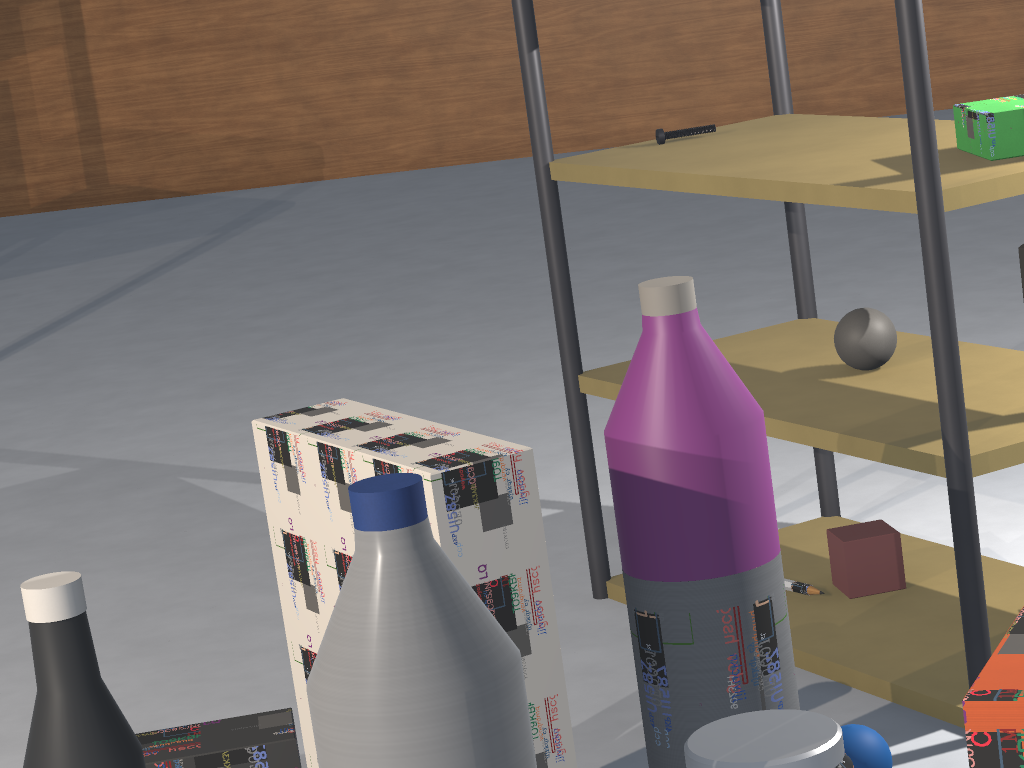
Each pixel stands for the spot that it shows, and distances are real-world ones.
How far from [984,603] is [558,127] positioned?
3.292 meters

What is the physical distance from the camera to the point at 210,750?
4.951 ft

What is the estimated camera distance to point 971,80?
4619 mm

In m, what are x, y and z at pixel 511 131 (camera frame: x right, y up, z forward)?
(-0.001, 0.457, 4.802)

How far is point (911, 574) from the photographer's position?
73.74 inches

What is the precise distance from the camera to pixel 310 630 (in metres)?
1.326

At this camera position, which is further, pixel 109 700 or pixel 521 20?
pixel 521 20

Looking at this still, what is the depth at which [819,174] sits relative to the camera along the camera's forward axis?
1.644m

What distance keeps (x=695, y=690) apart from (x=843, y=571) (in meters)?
0.425

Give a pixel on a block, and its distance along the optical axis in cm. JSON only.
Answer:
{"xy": [866, 559], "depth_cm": 183.2}

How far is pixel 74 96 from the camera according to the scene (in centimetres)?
495.2

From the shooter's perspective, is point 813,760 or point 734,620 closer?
point 813,760

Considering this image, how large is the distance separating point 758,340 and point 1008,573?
0.262m

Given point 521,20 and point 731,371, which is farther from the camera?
point 521,20

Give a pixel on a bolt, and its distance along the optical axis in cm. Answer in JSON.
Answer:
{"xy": [682, 133], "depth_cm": 191.2}

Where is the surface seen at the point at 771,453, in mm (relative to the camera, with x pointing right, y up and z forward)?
(229, -61, 2337)

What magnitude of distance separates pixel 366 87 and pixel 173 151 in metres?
0.394

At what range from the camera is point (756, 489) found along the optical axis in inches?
56.20

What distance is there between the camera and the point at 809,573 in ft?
6.268
